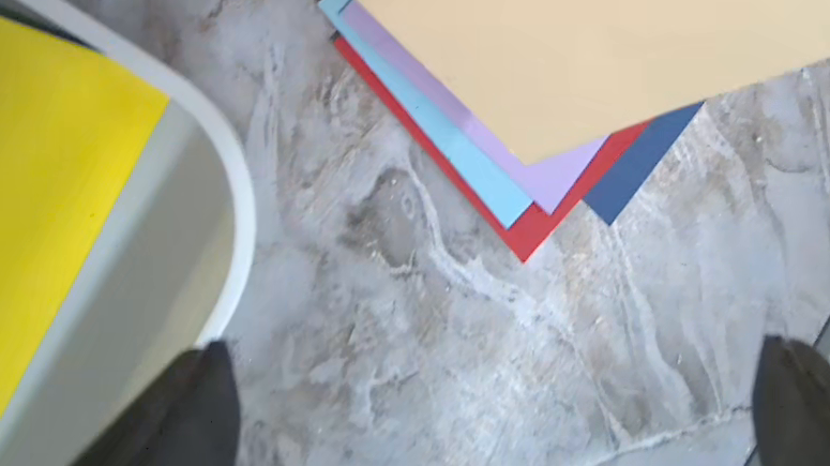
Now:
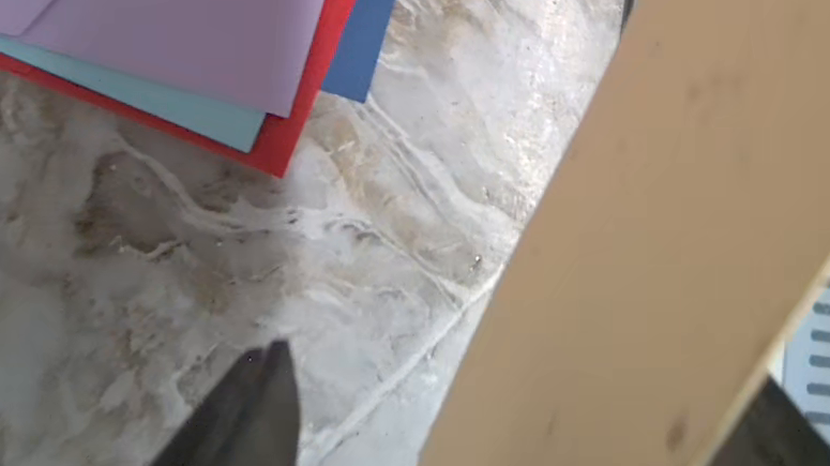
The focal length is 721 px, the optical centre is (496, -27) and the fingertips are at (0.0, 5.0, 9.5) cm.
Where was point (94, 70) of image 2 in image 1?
[414, 92]
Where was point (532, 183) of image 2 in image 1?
[722, 370]
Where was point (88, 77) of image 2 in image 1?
[405, 96]
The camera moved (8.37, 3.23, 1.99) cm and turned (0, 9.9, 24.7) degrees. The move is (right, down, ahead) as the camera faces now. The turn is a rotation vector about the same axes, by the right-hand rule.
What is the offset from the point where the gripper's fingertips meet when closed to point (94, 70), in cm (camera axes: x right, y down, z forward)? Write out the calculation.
Match in image 1: (414, 92)
Lens distortion: small
Corrected for the turn = (414, 92) rotated by (0, -9.9, -24.7) degrees = (348, 146)
Shift in x = 348 - 94 = 254 px
Pixels from centre = 348 - 496 = -148 px
Depth = (focal length * move right - pixels from centre * move ahead) / shift = (721 * 8.37 - (-148) * 1.99) / 254 = (6034.77 - (-294.52)) / 254 = 6329.29 / 254 = 24.9 cm
Right of the camera: about -13.9 cm
Down from the camera: about 3.1 cm
From the fingertips = (right, down, depth) - fingertips = (-13.9, 3.1, 24.9) - (0.0, 5.0, 9.5) = (-13.9, -1.9, 15.4) cm
Between the fingers? no
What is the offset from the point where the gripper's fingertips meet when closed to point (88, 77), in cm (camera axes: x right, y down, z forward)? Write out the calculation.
Match in image 1: (405, 96)
Lens distortion: small
Corrected for the turn = (405, 96) rotated by (0, -9.9, -24.7) degrees = (341, 154)
Shift in x = 341 - 88 = 253 px
Pixels from centre = 341 - 496 = -155 px
Depth = (focal length * move right - pixels from centre * move ahead) / shift = (721 * 8.37 - (-155) * 1.99) / 253 = (6034.77 - (-308.45)) / 253 = 6343.22 / 253 = 25.1 cm
Right of the camera: about -14.2 cm
Down from the camera: about 3.4 cm
From the fingertips = (right, down, depth) - fingertips = (-14.2, 3.4, 25.1) - (0.0, 5.0, 9.5) = (-14.2, -1.6, 15.6) cm
Between the fingers? no
